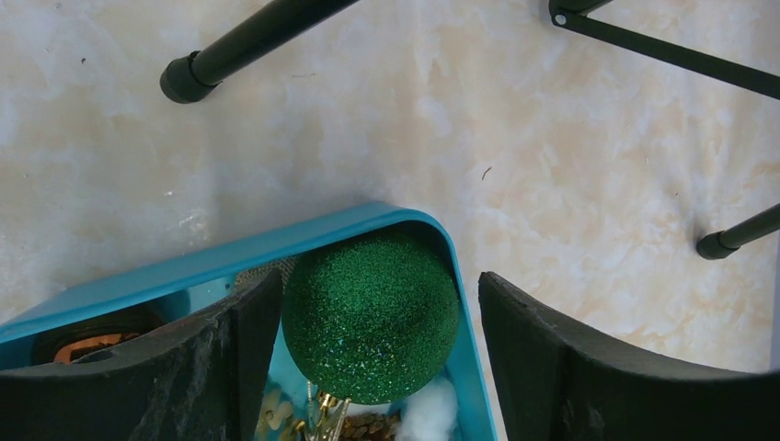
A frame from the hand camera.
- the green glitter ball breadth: 0.07 m
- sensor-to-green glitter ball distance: 0.15 m
